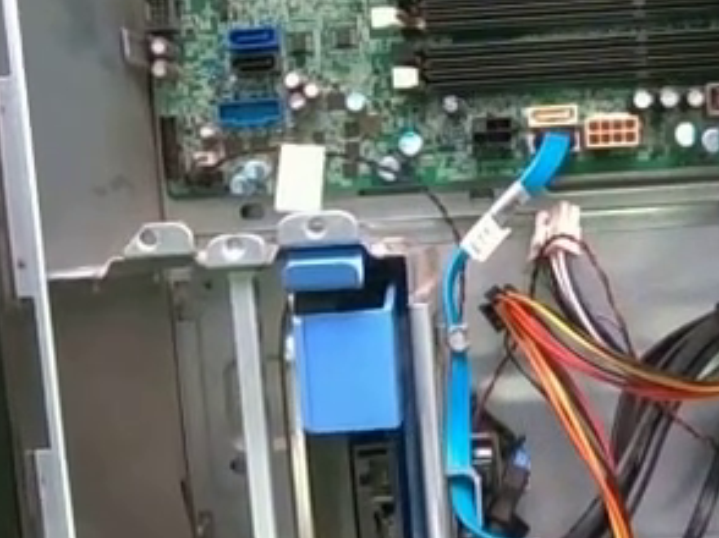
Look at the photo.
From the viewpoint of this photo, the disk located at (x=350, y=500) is 22.2 cm away.
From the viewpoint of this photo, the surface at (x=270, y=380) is 22.8 cm away.
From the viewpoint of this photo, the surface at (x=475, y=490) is 28.5 cm away.
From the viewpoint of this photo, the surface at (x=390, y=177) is 35.6 cm away.
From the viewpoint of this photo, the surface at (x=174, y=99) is 36.5 cm away.
